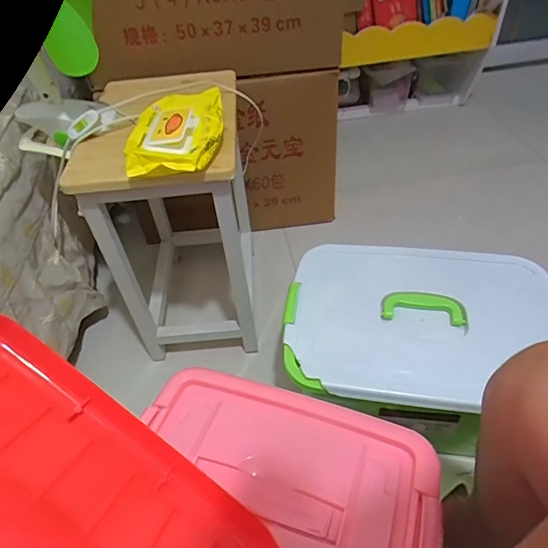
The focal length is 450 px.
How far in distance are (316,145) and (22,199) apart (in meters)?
0.64

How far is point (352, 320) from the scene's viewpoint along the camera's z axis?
27.52 inches

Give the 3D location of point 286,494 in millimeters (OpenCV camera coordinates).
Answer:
(10, 175, 356)

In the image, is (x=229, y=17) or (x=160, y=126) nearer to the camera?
(x=160, y=126)

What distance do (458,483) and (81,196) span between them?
693 mm

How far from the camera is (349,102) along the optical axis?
5.625ft

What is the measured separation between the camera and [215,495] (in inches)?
11.67

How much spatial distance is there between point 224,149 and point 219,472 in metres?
0.44

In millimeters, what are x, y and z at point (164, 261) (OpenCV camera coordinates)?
(-267, -31, 1093)

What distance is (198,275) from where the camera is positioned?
1174mm

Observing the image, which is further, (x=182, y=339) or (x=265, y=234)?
(x=265, y=234)

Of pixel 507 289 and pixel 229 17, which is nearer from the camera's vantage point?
pixel 507 289

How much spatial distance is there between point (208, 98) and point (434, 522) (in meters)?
0.61

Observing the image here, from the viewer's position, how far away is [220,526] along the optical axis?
286 millimetres

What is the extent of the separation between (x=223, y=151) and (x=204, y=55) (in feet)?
1.27

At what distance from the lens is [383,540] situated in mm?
330

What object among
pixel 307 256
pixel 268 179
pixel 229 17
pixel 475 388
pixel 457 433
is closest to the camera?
pixel 475 388

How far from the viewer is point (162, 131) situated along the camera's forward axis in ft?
2.02

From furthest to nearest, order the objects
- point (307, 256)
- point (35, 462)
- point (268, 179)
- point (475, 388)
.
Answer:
point (268, 179), point (307, 256), point (475, 388), point (35, 462)

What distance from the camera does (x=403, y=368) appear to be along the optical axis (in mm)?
628

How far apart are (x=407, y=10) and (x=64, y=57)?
4.150 ft

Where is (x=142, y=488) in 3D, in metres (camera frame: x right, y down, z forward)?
(-0.083, 0.135, 0.282)

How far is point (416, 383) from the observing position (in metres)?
0.60
